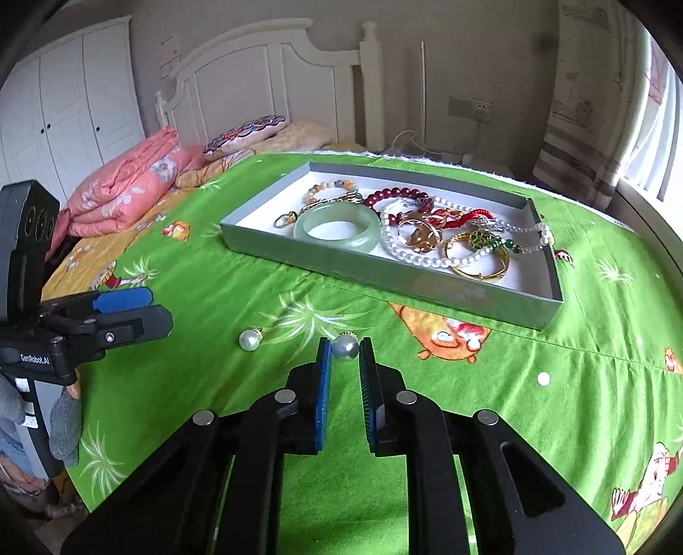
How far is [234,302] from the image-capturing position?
0.636ft

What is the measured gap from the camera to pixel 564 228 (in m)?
0.24

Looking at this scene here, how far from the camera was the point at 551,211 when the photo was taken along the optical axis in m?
0.28

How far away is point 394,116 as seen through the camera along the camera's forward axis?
35.29 inches

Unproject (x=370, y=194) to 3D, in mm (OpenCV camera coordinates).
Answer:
(30, -98, 281)

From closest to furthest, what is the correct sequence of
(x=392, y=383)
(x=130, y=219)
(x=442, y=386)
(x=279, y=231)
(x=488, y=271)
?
(x=392, y=383)
(x=442, y=386)
(x=488, y=271)
(x=279, y=231)
(x=130, y=219)

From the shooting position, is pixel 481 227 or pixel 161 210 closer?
pixel 481 227

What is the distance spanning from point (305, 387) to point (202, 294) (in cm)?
16.4

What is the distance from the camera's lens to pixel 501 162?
2.752 feet

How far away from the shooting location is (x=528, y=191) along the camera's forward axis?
31.6cm

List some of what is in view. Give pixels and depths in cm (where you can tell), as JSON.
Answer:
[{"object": "gold bangle", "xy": [485, 267]}, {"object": "red bead bracelet", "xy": [395, 193]}, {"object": "jade bangle", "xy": [337, 227]}, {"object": "white bead necklace", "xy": [427, 261]}, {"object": "pearl earring", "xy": [345, 347], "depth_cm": 11.4}, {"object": "grey jewelry tray", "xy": [410, 280], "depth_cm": 17.1}]

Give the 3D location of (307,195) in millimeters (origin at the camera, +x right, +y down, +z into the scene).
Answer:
(-43, -103, 299)

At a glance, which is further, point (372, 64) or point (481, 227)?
point (372, 64)

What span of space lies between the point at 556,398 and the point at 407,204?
0.790 feet

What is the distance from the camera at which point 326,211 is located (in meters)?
0.25

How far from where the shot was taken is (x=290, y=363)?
0.503 ft

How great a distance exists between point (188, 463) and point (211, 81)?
161.2 centimetres

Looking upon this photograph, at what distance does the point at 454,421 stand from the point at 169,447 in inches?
3.30
